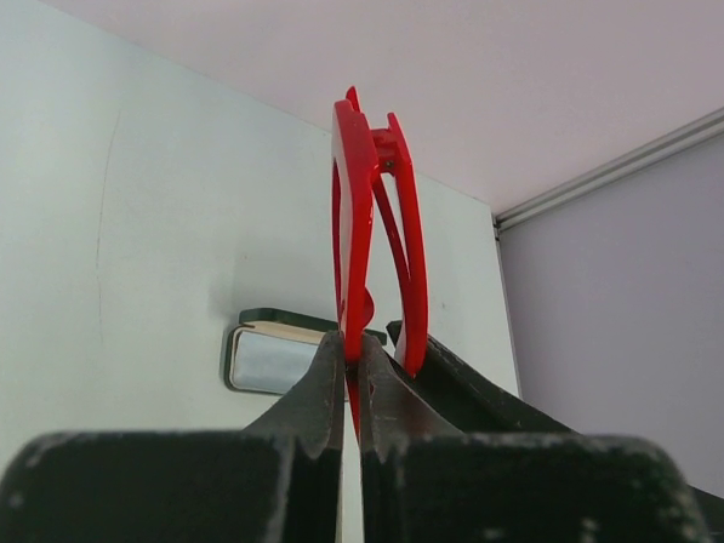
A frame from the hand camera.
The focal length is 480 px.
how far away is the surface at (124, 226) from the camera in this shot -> Estimated at 45.7 cm.
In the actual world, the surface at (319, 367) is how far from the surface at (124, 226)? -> About 41.6 cm.
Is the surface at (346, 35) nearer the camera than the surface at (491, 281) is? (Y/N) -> Y
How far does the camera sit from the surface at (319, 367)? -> Roughly 11.1 cm.
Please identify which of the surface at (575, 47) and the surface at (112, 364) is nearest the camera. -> Closer: the surface at (112, 364)
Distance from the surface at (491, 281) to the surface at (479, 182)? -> Straight line: 18.0 cm.
